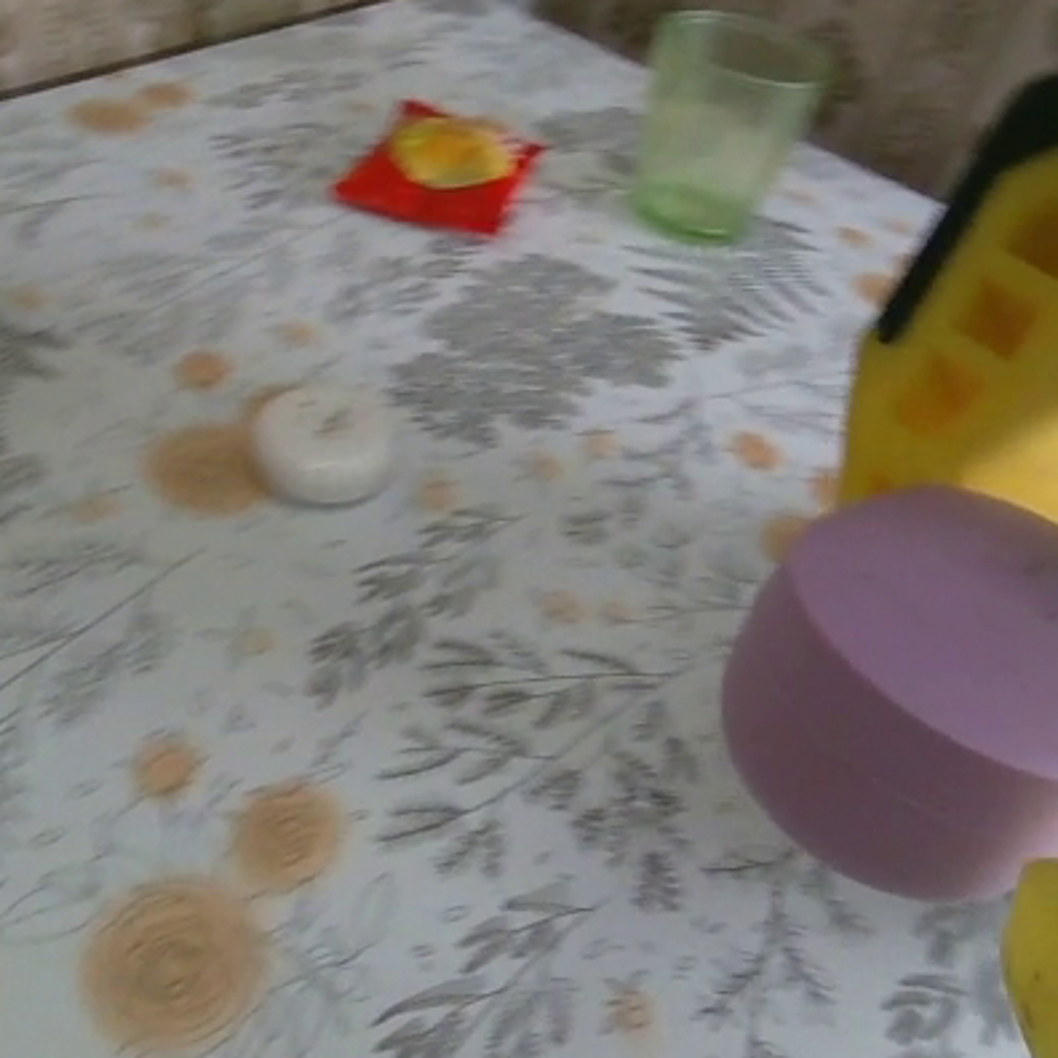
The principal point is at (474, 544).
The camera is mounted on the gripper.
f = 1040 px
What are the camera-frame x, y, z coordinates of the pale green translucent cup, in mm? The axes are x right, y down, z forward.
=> [114, -199, 482]
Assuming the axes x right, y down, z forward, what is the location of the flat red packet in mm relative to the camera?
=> [-11, -191, 517]
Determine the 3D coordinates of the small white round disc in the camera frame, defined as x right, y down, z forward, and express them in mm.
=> [-50, -32, 350]
